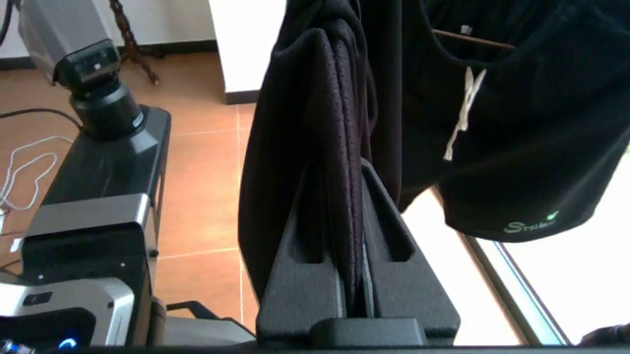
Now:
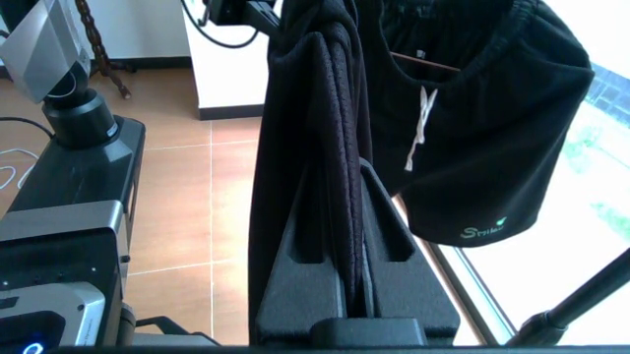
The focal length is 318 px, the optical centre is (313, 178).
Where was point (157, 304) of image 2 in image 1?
[188, 288]
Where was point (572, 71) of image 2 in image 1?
out of view
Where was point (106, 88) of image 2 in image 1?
[136, 74]
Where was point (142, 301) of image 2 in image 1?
[174, 284]
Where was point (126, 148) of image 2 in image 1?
[152, 139]
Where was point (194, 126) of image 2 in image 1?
[221, 110]
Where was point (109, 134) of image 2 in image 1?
[135, 124]
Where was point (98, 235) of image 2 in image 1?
[126, 230]
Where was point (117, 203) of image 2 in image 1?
[144, 196]
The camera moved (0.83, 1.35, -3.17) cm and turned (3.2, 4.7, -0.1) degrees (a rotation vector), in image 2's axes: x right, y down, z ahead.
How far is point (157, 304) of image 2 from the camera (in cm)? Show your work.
Match in image 1: (188, 288)
Lens distortion: small
Without the rotation = (188, 288) rotated by (-3.2, -4.7, 0.1) degrees = (153, 313)
Parallax in y = 313 - 304 = 9 px, too small to triangulate
Estimated depth ≈ 110.1 cm
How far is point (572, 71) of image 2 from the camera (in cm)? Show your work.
Match in image 1: out of view, so can't triangulate
Estimated depth ≈ 42.8 cm
